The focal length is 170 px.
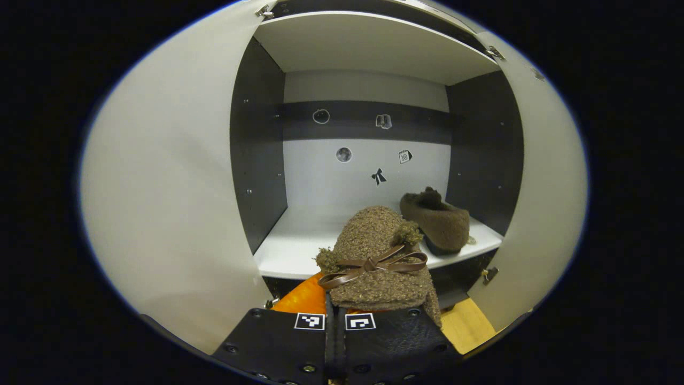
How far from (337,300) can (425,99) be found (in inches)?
21.75

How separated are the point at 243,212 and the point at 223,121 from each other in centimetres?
14.6

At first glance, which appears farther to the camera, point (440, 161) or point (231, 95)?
point (440, 161)

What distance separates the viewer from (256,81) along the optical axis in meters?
0.202

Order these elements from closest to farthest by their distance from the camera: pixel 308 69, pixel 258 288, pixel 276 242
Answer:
pixel 258 288 < pixel 276 242 < pixel 308 69

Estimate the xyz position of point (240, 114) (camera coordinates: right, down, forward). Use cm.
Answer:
(-13.9, -12.7, 18.2)

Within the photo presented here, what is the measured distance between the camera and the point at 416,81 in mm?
362

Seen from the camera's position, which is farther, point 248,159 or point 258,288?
point 248,159

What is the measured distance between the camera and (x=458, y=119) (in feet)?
1.167

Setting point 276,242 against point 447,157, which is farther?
point 447,157

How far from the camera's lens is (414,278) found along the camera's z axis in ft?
0.313

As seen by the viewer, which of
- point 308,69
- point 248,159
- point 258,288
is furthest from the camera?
point 308,69

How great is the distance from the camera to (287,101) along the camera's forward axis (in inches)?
14.47

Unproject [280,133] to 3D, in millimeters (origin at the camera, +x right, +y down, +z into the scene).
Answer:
(-149, -173, 383)

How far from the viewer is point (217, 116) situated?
121mm

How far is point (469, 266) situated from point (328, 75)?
66.8cm

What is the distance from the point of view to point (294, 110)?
377 mm

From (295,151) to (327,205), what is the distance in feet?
0.614

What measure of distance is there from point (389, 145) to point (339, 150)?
0.135 meters

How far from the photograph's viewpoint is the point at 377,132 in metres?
0.410

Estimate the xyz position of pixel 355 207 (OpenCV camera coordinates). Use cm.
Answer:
(4.1, 4.0, 46.4)

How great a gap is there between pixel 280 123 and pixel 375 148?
0.831ft

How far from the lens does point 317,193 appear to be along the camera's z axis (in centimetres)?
45.8
